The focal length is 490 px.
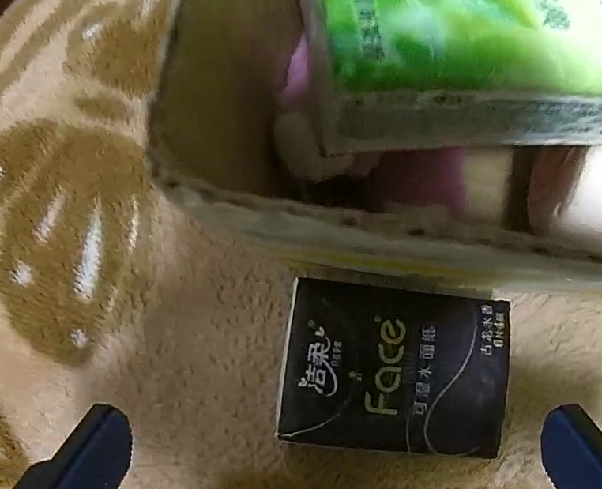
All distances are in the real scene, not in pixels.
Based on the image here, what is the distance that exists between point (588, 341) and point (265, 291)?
109mm

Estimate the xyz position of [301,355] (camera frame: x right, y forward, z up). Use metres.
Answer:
(0.000, 0.129, -0.030)

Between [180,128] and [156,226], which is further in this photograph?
[156,226]

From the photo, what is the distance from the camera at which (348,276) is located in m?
0.137

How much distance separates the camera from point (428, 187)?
122 mm

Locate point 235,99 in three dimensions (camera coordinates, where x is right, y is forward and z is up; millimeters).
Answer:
(-10, 74, 23)

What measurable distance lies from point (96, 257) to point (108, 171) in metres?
0.033

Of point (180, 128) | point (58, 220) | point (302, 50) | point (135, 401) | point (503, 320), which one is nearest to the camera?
point (180, 128)

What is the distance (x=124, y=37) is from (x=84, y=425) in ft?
0.534

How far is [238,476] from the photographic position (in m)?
0.139

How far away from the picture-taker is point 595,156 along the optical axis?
0.321 ft

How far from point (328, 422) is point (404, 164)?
0.071m

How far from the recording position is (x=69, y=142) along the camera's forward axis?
0.180 meters

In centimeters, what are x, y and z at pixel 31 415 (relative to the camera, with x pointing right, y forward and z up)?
(-11.0, 16.6, -6.7)

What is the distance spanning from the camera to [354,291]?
13.3 cm

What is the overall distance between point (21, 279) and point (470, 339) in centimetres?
16.8

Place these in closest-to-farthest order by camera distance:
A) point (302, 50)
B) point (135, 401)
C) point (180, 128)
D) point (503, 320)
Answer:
point (180, 128) → point (302, 50) → point (503, 320) → point (135, 401)

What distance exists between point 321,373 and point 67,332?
105mm

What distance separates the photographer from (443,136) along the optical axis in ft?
0.290

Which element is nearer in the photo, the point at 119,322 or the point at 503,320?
the point at 503,320

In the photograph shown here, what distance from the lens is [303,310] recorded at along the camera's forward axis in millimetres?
132

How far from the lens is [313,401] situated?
126 millimetres

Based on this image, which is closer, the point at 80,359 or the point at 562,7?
the point at 562,7
